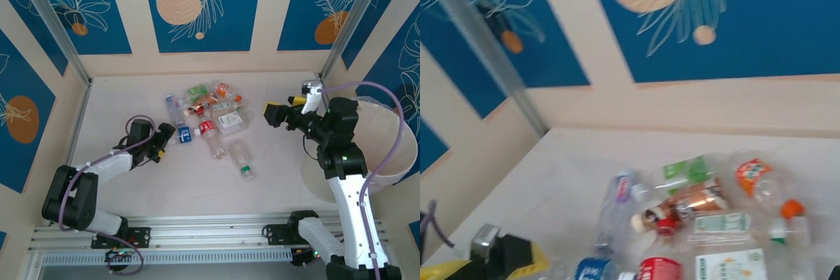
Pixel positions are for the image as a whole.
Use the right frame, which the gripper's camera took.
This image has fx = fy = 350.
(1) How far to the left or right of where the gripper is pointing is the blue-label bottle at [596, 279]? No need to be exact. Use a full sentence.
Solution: The lateral move that lines the hand up with the blue-label bottle at [596, 279] is 8 cm left.
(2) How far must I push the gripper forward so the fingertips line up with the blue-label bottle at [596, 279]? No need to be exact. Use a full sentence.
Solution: Moving straight along its axis, the tool tip reaches the level of the blue-label bottle at [596, 279] after 29 cm.
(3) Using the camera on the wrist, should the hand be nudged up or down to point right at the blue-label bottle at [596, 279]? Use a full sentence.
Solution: The gripper, to aim squarely at the blue-label bottle at [596, 279], must move in the image down.
